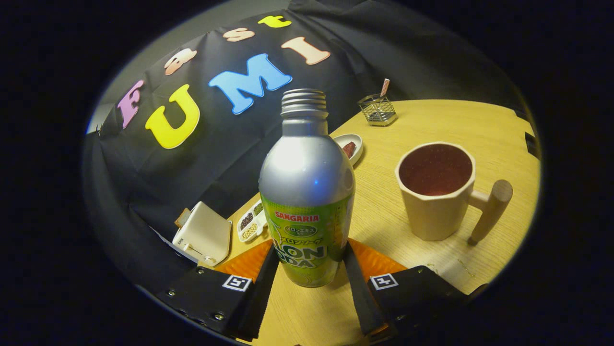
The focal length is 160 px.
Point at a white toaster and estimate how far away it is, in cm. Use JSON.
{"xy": [203, 235], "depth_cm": 32.2}
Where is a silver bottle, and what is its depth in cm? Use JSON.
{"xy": [307, 182], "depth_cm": 8.0}
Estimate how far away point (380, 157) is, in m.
0.35
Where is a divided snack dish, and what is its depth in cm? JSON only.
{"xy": [252, 221], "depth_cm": 39.8}
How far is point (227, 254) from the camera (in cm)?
35.7
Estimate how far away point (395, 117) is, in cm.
46.2
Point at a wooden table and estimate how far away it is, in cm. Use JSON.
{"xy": [431, 120], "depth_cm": 33.8}
